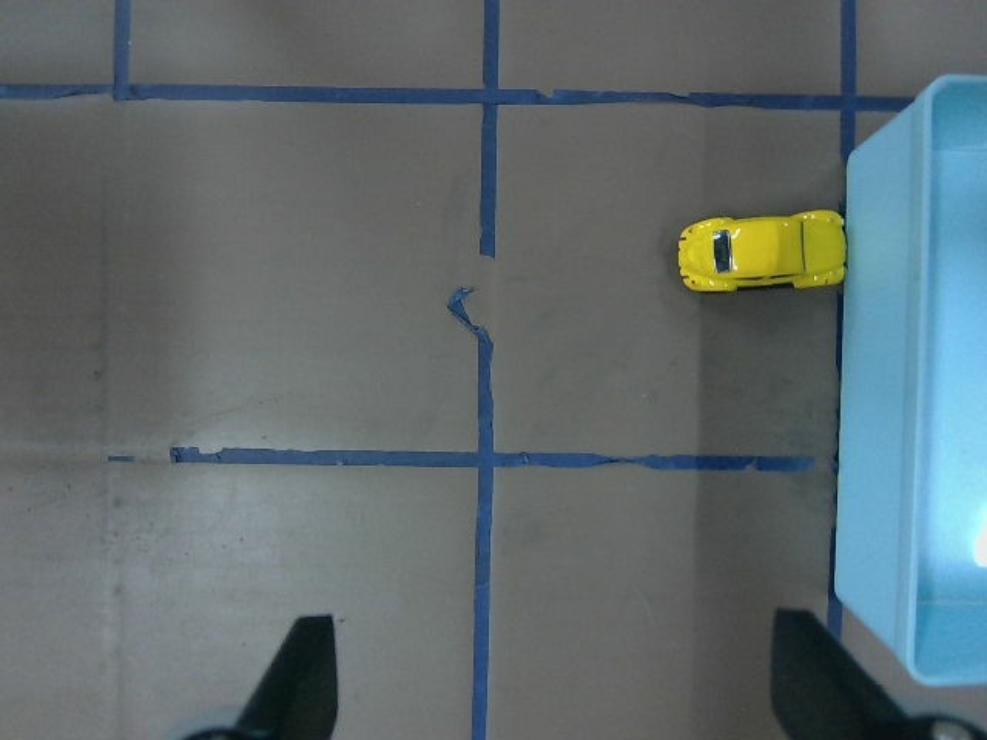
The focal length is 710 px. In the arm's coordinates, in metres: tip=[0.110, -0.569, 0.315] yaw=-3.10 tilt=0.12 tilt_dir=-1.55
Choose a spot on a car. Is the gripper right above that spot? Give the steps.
Car: pixel (796, 250)
Where the gripper would land: (516, 471)
Offset right in the image ~ 0.174 m
Offset up in the image ~ 0.138 m
Image right, in the arm's axes = (cos(yaw), sin(yaw)) = (cos(-3.10), sin(-3.10)) = (-0.999, -0.042)
Image up, in the arm's axes = (-sin(yaw), cos(yaw)) = (0.042, -0.999)
Move = offset right * image right + offset up * image up = 0.174 * (-0.999, -0.042) + 0.138 * (0.042, -0.999) = (-0.168, -0.145) m
New position = tip + move = (0.110, -0.569) + (-0.168, -0.145) = (-0.058, -0.714) m
Length of the move = sqrt((-0.168)**2 + (-0.145)**2) = 0.222 m
Lined up (within 0.02 m)? 0.222 >= 0.02, so no
